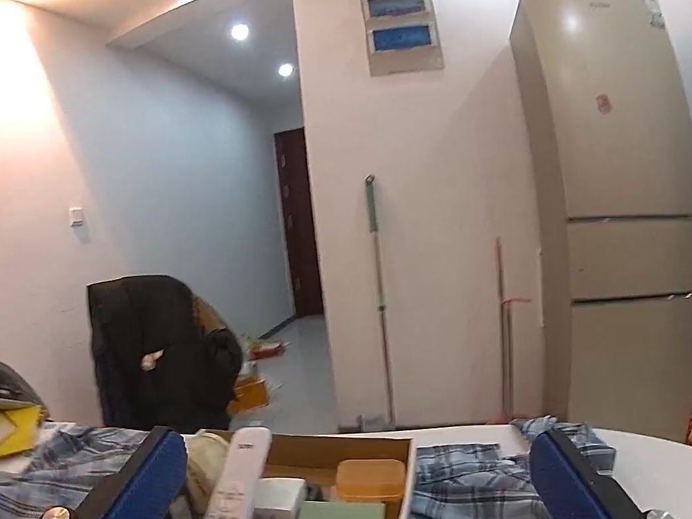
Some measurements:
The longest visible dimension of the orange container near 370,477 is 59 mm.
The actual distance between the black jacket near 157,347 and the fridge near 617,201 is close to 1679 mm.
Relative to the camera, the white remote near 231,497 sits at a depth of 298 mm.
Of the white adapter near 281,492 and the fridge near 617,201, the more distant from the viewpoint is the fridge.
